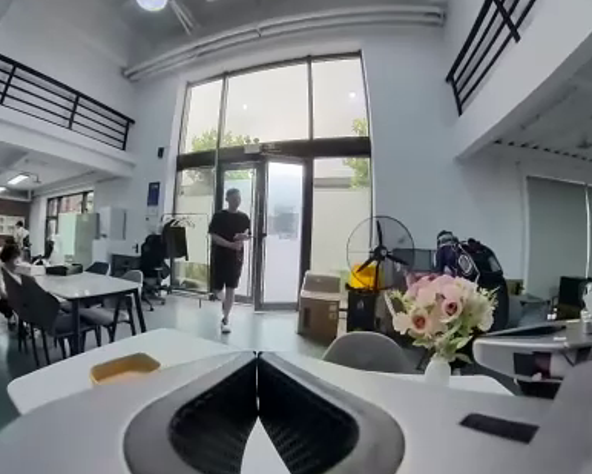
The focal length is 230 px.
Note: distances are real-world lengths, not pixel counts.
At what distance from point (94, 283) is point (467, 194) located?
4.40 metres

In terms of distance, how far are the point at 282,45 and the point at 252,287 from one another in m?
4.40

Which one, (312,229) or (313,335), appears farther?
(312,229)

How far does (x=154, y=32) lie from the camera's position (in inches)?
138.90

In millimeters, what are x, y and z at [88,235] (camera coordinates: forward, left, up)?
(3680, 4299, 35)

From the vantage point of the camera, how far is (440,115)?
3.06 m

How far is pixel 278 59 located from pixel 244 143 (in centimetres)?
182.6

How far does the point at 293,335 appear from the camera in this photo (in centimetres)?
275.9

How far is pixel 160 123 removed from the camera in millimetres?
3913

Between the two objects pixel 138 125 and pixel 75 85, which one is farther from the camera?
pixel 138 125

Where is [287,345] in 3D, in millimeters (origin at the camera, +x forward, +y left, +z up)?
(2446, 73, -1219)

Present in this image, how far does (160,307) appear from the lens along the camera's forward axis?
124.19 inches

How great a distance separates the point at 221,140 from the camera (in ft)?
13.07

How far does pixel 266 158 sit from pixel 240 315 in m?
2.60

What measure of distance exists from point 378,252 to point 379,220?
37.7 cm

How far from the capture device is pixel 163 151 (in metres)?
3.87

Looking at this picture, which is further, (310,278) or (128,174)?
(128,174)

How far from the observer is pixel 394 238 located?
2644 millimetres

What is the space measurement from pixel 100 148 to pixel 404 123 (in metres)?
5.13

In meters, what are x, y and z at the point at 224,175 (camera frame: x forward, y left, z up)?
(3.971, 1.275, 1.124)

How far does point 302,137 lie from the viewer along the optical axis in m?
3.74
